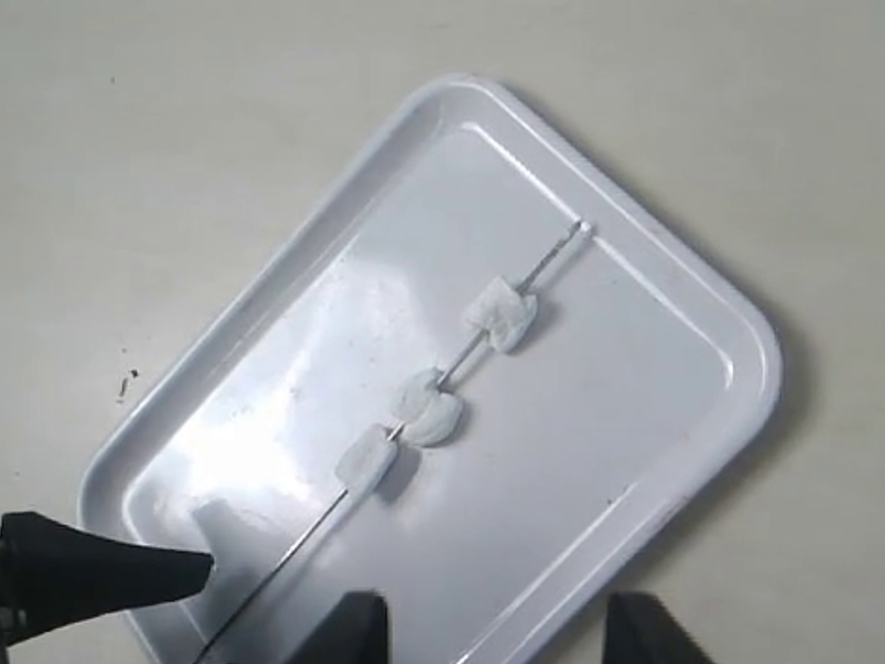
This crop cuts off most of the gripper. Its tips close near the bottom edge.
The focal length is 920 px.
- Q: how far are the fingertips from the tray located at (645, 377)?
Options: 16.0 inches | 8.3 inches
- 8.3 inches
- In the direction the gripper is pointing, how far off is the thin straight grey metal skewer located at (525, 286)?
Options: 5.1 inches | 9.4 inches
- 9.4 inches
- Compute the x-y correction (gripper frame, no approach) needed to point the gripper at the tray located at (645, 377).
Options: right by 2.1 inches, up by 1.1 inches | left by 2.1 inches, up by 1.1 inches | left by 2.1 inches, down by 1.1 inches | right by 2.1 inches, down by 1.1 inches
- right by 2.1 inches, down by 1.1 inches
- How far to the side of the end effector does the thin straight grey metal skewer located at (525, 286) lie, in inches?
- right by 0.5 inches
